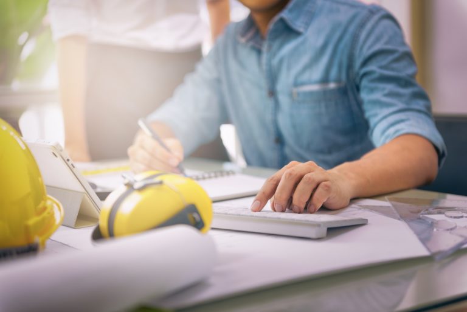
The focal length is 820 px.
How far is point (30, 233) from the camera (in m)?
0.931
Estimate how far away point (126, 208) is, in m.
0.923
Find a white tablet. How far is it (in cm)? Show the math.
Position in the image: (66, 184)
Endpoints: (38, 140), (92, 224)
Size in pixels = sqrt((92 - 38)^2 + (224 - 140)^2) = 100 px
Actual size ≈ 13.5 cm
Depth = focal length * actual size / size in pixels = 820 * 13.5 / 100 = 110.7 cm
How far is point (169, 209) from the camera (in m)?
0.924
